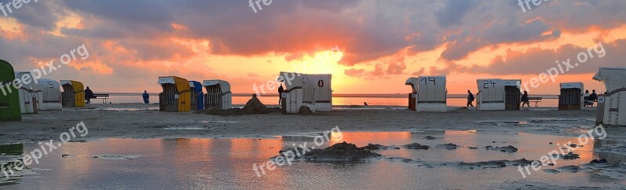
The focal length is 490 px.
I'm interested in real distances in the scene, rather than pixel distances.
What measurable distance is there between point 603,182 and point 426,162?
11.0 ft

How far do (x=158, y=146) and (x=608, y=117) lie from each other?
18.7m

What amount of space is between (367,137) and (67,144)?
9.02 metres

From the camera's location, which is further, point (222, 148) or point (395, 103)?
point (395, 103)

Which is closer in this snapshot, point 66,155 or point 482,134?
point 66,155

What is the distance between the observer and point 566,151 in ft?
41.4

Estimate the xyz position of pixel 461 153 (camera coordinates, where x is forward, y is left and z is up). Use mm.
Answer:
(12162, -3652, -1440)

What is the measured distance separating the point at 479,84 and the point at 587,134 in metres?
22.9

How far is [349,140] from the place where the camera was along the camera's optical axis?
621 inches

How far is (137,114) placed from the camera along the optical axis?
101ft

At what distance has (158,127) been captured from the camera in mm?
19975

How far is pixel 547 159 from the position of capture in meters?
11.0

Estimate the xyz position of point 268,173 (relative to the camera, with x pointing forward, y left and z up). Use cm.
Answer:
(906, 82, -145)

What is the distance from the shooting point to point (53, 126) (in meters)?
20.1

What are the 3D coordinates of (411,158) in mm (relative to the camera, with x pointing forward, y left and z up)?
(11148, -2231, -1444)

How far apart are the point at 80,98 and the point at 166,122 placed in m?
26.5

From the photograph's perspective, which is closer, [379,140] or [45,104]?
[379,140]

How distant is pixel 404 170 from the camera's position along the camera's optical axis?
375 inches

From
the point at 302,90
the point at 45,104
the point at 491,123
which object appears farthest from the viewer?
the point at 45,104

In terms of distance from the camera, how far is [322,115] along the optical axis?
97.9 ft

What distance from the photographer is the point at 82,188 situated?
763 centimetres

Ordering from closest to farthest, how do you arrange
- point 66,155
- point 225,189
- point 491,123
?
point 225,189
point 66,155
point 491,123

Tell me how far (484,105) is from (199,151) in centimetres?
3223
